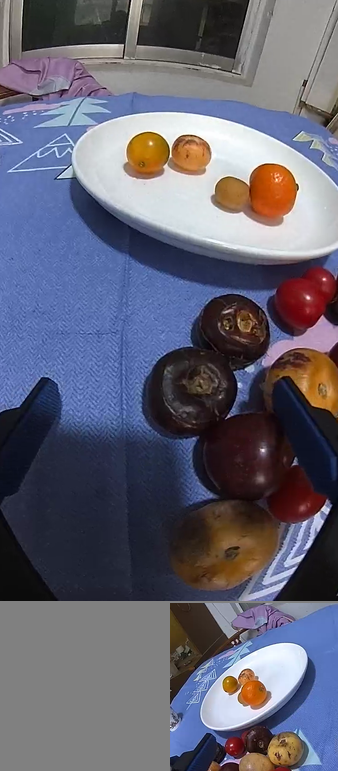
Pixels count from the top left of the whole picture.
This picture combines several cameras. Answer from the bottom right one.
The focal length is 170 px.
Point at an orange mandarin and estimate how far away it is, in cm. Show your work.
Pixel: (253, 692)
Edge pixels: (248, 681), (258, 705)
Apparent size = √((258 − 248)² + (705 − 681)²) = 26 px
True size ≈ 4.5 cm
Depth = focal length × true size / apparent size = 170 × 4.5 / 26 = 29.4 cm
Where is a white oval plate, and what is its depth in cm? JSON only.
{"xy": [291, 671], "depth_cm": 34.6}
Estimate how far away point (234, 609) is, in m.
1.38
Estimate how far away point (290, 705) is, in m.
0.29
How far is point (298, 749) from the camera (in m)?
0.19
